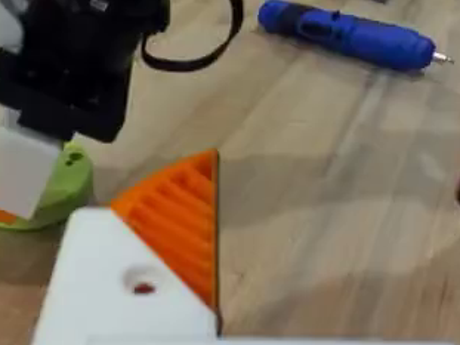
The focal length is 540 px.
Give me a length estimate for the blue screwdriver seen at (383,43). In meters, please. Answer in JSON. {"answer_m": 0.235}
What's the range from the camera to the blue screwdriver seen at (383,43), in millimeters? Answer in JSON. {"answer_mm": 597}
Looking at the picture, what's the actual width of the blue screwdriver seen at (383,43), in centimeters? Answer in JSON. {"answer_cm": 4.3}
